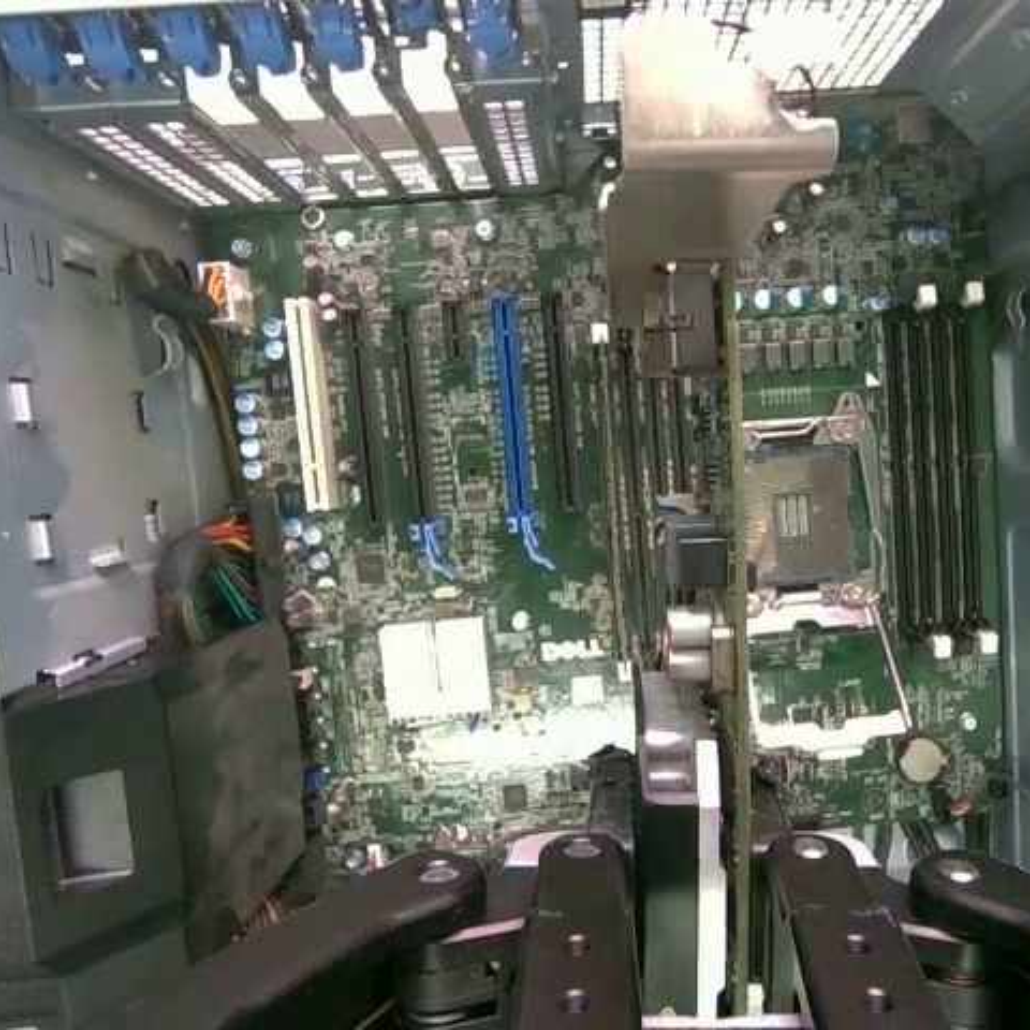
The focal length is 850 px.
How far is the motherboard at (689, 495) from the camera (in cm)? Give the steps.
Actual size ≈ 30.3 cm
Edge pixels: (285, 548), (992, 457)
Size in pixels = √((992 − 285)² + (548 − 457)²) = 713 px
Depth = focal length × actual size / size in pixels = 850 × 30.3 / 713 = 36.1 cm
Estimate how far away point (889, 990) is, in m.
0.075
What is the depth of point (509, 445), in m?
0.349
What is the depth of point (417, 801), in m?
0.369
